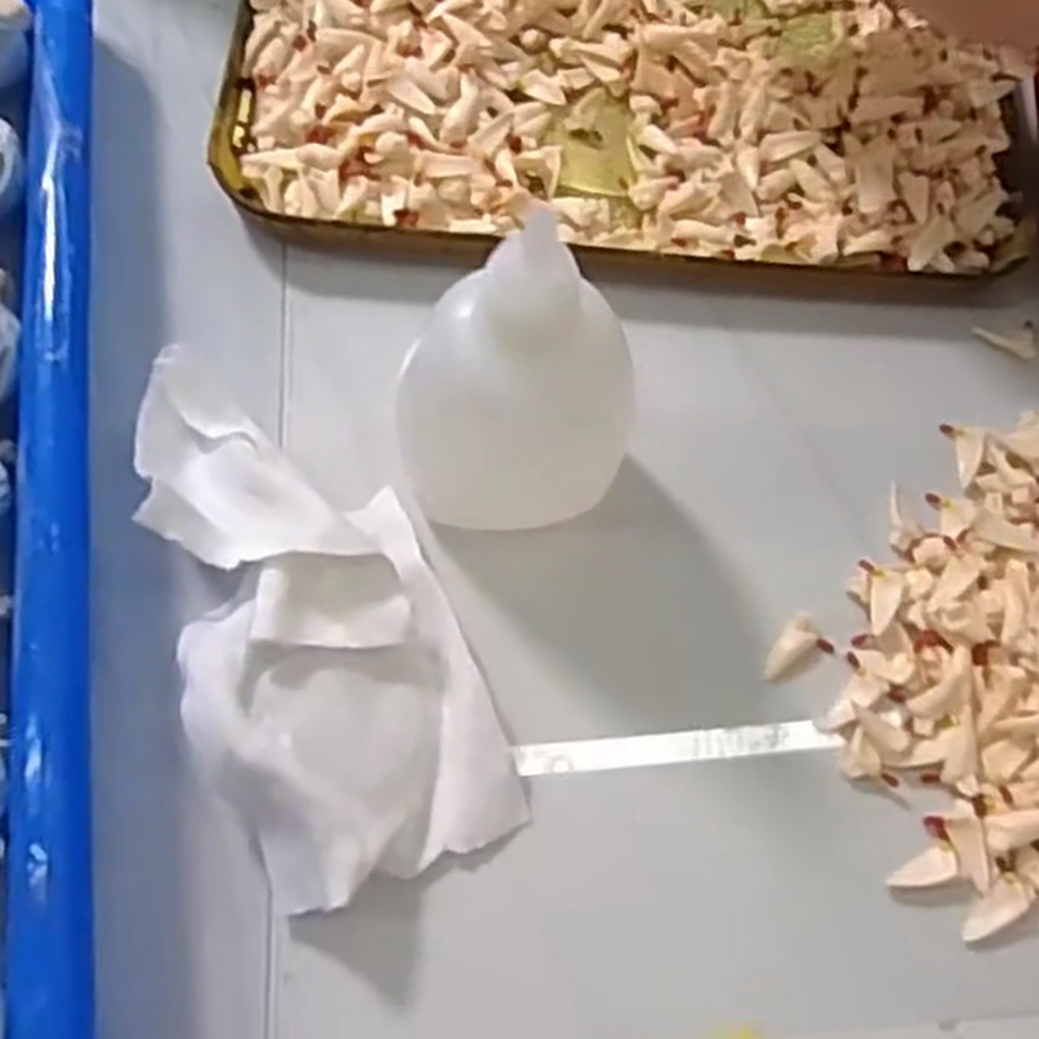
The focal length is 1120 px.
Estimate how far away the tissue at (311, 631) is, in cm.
21.5
